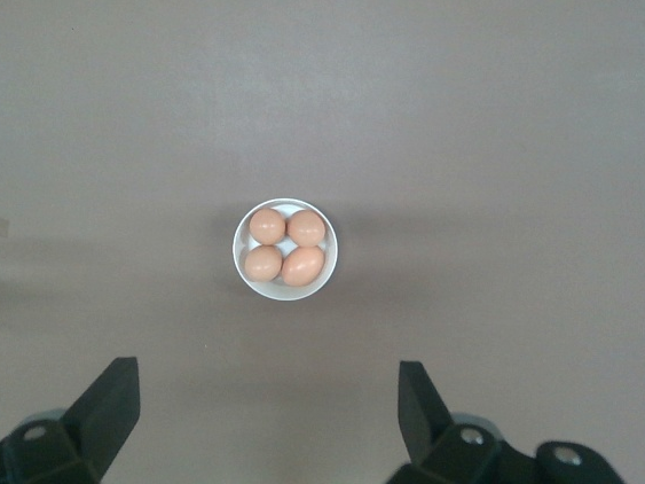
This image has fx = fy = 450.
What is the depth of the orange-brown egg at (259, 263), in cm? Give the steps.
Actual size ≈ 4.1 cm
Opposite edges: (244, 263), (281, 263)
Size in the image = 281 - 244 = 37 px
Distance from the camera = focal length × actual size / size in the image = 450 × 4.1 / 37 = 49.9 cm
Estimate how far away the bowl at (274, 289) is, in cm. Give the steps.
Actual size ≈ 11.9 cm
Opposite edges: (233, 249), (337, 249)
Size in the image = 337 - 233 = 104 px
Distance from the camera = focal length × actual size / size in the image = 450 × 11.9 / 104 = 51.5 cm
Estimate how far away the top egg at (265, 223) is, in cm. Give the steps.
Actual size ≈ 4.1 cm
Opposite edges: (255, 213), (281, 239)
Size in the image = √((281 - 255)² + (239 - 213)²) = 37 px
Distance from the camera = focal length × actual size / size in the image = 450 × 4.1 / 37 = 49.9 cm
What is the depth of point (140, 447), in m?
0.594
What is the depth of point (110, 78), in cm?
52.5
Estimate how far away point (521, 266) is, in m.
0.551
